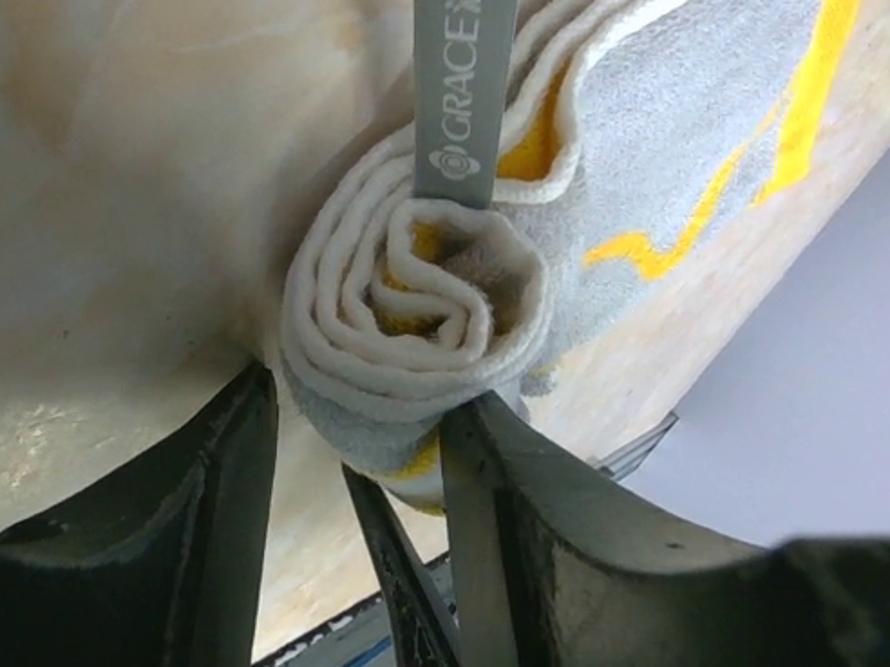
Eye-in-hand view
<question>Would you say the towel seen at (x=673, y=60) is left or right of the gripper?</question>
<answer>right</answer>
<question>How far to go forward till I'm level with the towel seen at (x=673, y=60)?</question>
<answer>5.5 cm</answer>
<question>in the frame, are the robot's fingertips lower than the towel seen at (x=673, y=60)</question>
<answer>yes</answer>
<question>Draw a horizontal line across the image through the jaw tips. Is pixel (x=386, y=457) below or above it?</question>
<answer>below</answer>
